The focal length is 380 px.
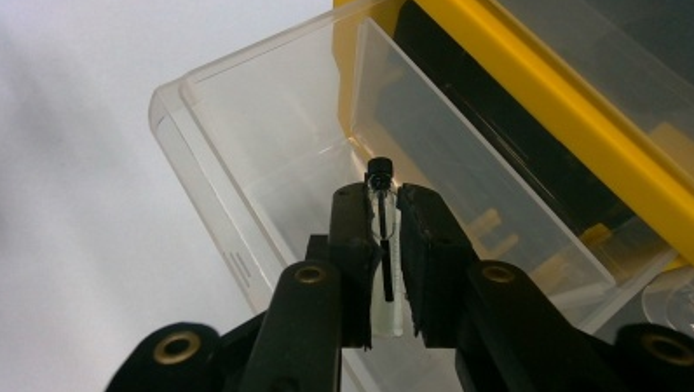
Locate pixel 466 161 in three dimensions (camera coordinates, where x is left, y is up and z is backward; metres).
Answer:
(-0.040, 0.012, -0.125)

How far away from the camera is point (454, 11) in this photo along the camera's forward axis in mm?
113

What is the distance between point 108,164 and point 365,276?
0.646 ft

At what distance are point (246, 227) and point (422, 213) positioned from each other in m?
0.043

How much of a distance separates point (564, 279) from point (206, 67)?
0.124 m

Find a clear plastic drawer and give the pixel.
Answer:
(271, 115)

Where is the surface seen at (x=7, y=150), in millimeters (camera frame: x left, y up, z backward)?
(190, 25, -212)

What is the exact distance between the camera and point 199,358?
0.057m

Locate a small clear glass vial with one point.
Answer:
(384, 309)

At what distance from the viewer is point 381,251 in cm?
8.9

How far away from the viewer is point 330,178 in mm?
219

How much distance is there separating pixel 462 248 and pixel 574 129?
52 mm

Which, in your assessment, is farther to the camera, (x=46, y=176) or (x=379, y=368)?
(x=46, y=176)

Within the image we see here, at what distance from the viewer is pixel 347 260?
0.076m

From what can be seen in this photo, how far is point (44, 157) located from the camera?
212 millimetres

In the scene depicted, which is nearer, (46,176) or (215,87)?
(215,87)

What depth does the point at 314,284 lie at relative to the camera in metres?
0.068

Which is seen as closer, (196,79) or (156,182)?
(196,79)

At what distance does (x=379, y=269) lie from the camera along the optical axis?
0.290ft
